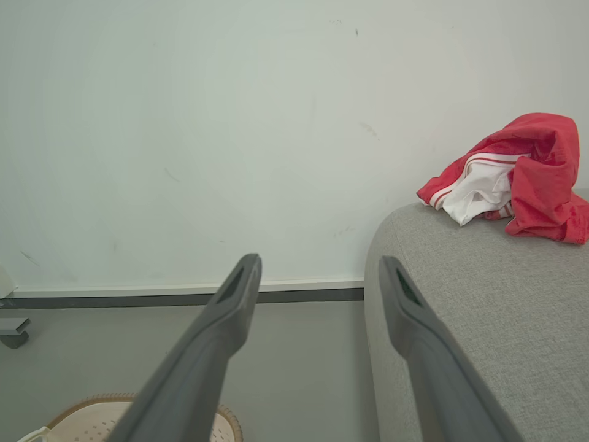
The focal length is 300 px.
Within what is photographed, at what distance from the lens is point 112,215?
74.2cm

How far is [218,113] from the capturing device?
1.995 ft

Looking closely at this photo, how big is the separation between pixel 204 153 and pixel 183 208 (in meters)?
0.146

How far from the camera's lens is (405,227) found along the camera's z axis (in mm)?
427

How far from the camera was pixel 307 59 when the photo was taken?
54.6cm

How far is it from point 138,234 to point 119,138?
0.229 m

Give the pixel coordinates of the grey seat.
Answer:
(546, 319)

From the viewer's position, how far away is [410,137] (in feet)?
1.900

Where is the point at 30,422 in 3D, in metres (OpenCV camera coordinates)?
(-0.535, 0.404, 0.581)

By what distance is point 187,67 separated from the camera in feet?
1.897

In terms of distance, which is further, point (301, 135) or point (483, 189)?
point (301, 135)

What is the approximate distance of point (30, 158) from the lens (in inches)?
27.54

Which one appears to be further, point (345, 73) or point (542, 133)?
point (345, 73)

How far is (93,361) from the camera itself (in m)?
0.707

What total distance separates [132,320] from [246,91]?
26.16 inches

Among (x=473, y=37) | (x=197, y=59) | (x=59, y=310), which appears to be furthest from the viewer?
(x=59, y=310)

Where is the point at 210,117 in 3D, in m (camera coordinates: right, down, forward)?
(-0.166, -0.201, 0.613)

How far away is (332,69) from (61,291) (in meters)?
0.924
